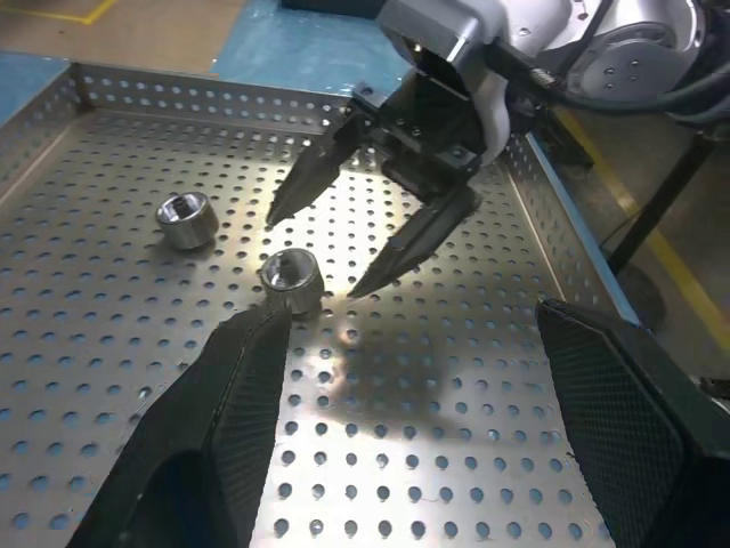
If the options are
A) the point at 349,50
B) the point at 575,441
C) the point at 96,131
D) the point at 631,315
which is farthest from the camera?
the point at 349,50

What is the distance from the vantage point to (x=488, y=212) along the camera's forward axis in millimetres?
362

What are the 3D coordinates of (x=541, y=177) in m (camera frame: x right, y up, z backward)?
(0.139, 0.080, -0.356)

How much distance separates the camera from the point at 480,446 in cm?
22.0

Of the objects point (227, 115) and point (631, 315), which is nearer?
point (631, 315)

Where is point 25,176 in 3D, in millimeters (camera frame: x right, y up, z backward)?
(-240, 72, -309)

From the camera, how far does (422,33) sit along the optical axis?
0.172 m

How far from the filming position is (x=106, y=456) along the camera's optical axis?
19.4 centimetres

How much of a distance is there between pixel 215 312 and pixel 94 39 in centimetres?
40.0

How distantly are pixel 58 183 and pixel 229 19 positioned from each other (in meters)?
0.354

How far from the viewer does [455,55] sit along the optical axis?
0.547 feet

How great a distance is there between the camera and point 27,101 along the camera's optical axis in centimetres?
32.7

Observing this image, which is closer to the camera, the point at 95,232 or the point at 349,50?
the point at 95,232

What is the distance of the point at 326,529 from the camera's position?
187mm

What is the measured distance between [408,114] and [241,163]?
187 mm

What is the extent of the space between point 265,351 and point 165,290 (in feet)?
0.675

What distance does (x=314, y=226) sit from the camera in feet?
1.052

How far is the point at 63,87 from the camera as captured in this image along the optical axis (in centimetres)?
36.0

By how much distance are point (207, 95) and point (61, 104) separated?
0.114 m

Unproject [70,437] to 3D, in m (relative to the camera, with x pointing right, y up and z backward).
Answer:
(-0.132, -0.071, -0.196)

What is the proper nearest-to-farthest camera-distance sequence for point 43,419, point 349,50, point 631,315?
point 43,419
point 631,315
point 349,50

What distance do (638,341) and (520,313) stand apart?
22.1 cm

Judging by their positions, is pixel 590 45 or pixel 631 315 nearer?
pixel 590 45
